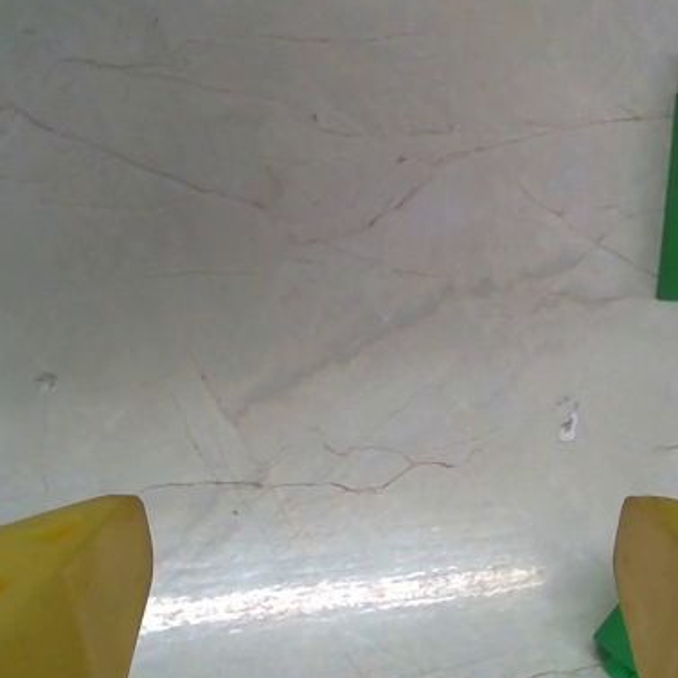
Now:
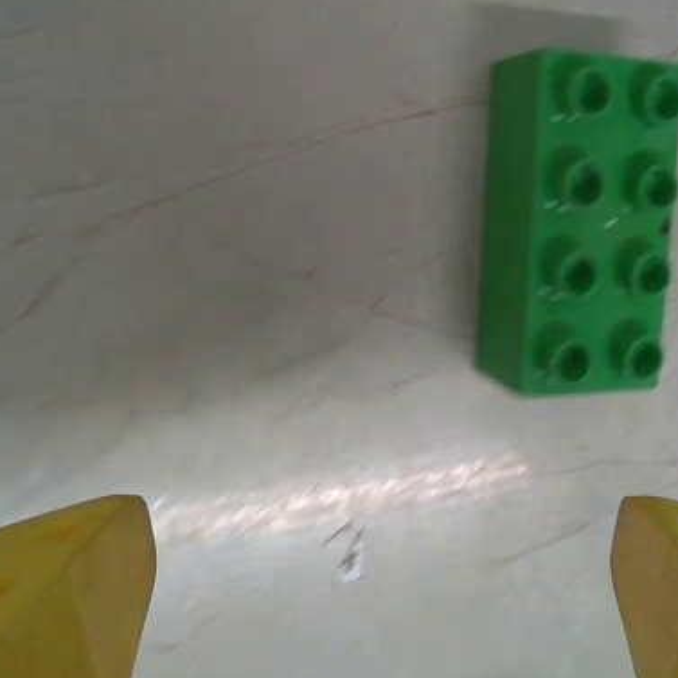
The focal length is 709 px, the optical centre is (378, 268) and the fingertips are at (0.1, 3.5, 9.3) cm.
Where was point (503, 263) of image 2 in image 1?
out of view
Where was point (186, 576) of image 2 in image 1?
[465, 413]
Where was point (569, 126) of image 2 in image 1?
out of view
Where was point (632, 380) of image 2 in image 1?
out of view
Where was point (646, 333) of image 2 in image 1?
out of view
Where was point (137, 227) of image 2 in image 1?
[466, 163]
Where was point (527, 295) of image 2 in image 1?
out of view
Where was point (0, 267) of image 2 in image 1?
[387, 174]
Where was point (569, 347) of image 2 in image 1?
out of view
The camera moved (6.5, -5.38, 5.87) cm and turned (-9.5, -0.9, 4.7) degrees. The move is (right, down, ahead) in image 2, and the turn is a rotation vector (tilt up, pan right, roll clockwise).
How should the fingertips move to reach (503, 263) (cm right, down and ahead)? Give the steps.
Match in image 1: out of view, so can't triangulate
Depth by eye ≈ 13.6 cm
Right of the camera = (x − centre x) × depth / focal length = (503 − 378) × 13.6 / 709 = 2.4 cm
Down from the camera = (y − centre y) × depth / focal length = (263 − 268) × 13.6 / 709 = -0.1 cm
From the fingertips = (right, down, depth) − fingertips = (2.4, -0.1, 13.6) − (0.1, 3.5, 9.3) = (2.3, -3.6, 4.3) cm
Would the fingertips close on that exact spot? no
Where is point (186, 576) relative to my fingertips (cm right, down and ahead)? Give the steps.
Match in image 1: (465, 413)
Lens distortion: small
With the camera's turn undone = (465, 413) rotated by (9.5, 0.9, -4.7) degrees = (481, 286)
Disparity in x = 481 − 186 = 295 px
Pixels from centre = 481 − 378 = 103 px
Depth = (focal length × move right − pixels from centre × move ahead) / disparity = (709 × 6.5 − 103 × 5.87) / 295 = (4608.5 − 604.61) / 295 = 4003.89 / 295 = 13.6 cm
Right of the camera = (x − centre x) × depth / focal length = (186 − 378) × 13.6 / 709 = -3.7 cm
Down from the camera = (y − centre y) × depth / focal length = (576 − 268) × 13.6 / 709 = 5.9 cm
From the fingertips = (right, down, depth) − fingertips = (-3.7, 5.9, 13.6) − (0.1, 3.5, 9.3) = (-3.8, 2.4, 4.3) cm
Would the fingertips close on that exact spot? no
